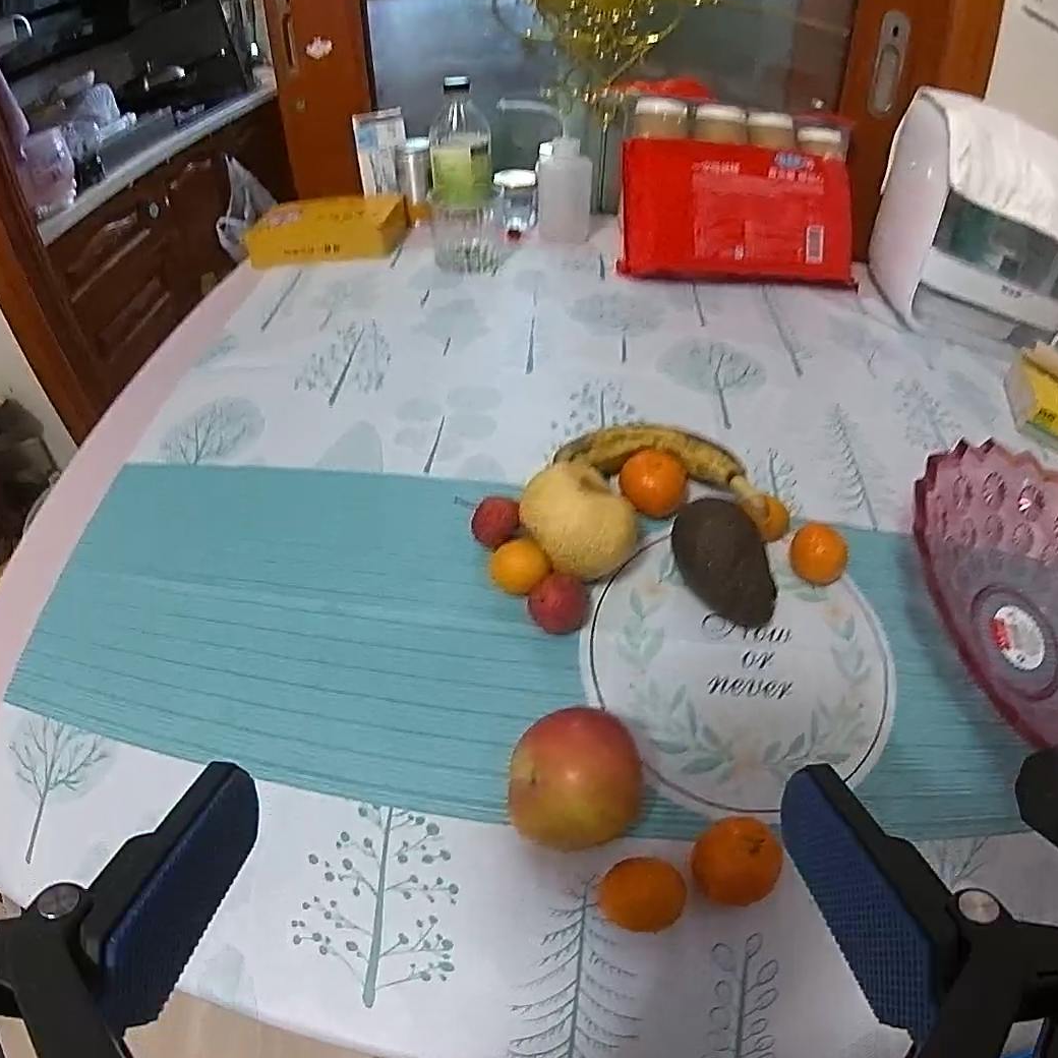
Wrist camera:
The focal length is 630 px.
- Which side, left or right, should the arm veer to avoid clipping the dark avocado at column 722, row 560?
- Left.
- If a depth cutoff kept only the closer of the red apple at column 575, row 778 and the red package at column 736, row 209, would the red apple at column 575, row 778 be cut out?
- No.
